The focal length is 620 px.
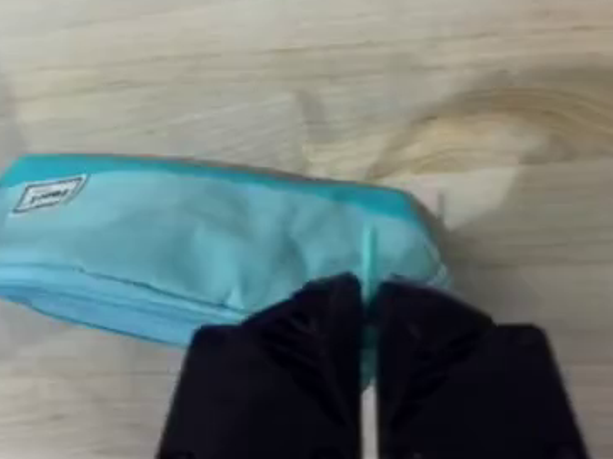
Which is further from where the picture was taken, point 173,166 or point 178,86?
point 178,86

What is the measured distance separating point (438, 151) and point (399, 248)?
6.4 centimetres

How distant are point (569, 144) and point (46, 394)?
30.2 cm

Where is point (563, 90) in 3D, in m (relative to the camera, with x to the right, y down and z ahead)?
(0.112, -0.061, 0.262)

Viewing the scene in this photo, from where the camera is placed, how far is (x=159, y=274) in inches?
9.06

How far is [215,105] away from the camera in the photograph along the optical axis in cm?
31.2

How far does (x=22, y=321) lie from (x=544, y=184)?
0.931ft

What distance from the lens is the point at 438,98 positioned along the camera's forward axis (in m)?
0.279

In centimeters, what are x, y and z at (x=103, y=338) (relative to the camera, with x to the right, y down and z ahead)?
(-10.7, 5.8, 34.0)

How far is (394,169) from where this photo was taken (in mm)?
287

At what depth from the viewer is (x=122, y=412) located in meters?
0.339

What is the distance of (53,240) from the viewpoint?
0.812 ft

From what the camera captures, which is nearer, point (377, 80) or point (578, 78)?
point (578, 78)

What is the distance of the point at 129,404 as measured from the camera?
0.338 m

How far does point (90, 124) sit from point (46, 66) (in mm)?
39

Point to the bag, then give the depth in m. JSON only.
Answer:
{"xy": [189, 240], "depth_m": 0.236}

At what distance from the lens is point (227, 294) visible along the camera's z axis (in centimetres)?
22.9
